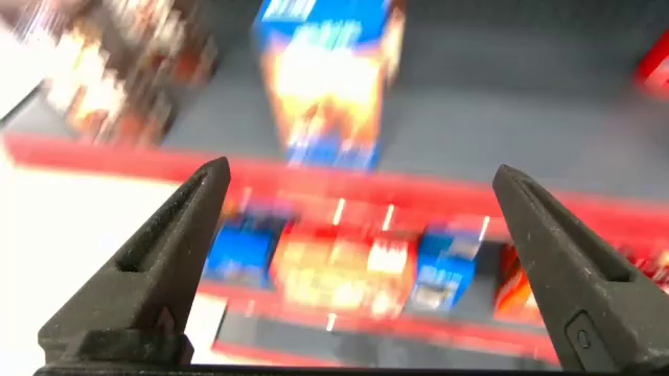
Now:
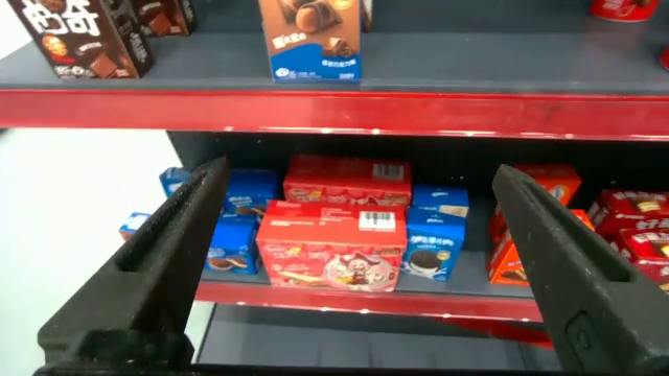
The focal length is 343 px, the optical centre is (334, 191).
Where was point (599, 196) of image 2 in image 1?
hidden
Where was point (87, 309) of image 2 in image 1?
on the gripper
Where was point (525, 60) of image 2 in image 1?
[547, 145]
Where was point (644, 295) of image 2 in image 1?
on the gripper
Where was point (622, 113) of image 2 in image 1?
[639, 222]
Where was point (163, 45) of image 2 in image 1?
[185, 94]
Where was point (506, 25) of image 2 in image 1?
[534, 91]
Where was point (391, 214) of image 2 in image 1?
[403, 245]
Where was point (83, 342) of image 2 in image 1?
on the gripper
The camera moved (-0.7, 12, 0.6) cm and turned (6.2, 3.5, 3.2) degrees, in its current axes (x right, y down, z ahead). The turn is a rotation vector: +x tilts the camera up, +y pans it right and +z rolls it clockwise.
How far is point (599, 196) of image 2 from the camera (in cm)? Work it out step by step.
Match in image 1: hidden, so can't triangulate
Depth by eye ≈ 65.3 cm
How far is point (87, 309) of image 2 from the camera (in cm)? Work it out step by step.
Match in image 1: it moves with the camera, so can't triangulate
Depth by eye ≈ 6.8 cm
